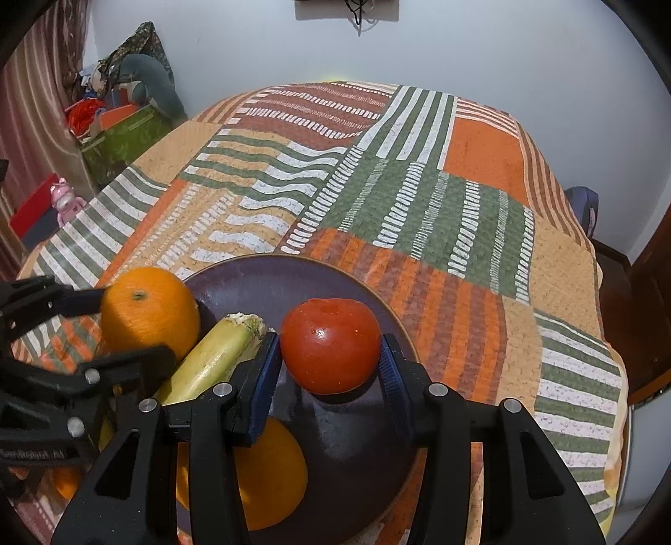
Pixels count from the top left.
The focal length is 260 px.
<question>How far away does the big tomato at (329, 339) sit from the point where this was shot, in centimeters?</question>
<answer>10</answer>
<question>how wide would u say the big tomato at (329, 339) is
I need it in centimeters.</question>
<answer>4</answer>
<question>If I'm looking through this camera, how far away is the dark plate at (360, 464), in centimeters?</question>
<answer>10</answer>
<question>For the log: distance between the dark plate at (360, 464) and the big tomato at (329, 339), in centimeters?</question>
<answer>7</answer>
